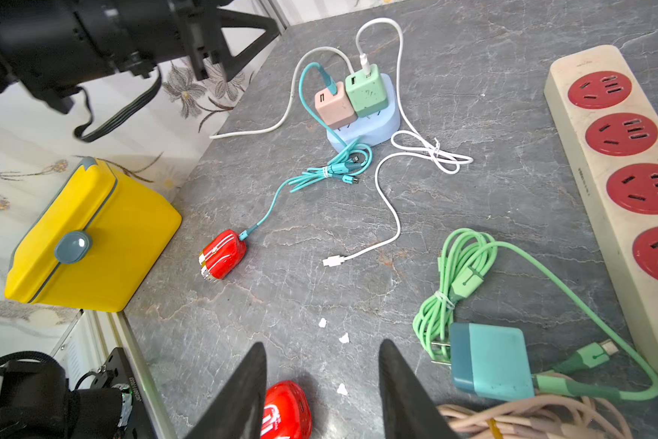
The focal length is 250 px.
What forward advance puts the fingertips level with the teal charger @ x=491, y=365 (cm)? A rough figure will do.
approximately 5 centimetres
Should the TCP slide left or right to align with the teal charger @ x=491, y=365?
right
